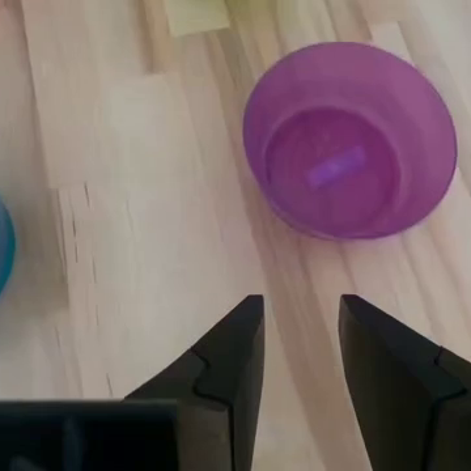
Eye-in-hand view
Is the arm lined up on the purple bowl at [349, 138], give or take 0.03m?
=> nope
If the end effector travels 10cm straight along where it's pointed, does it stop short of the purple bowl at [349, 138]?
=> yep
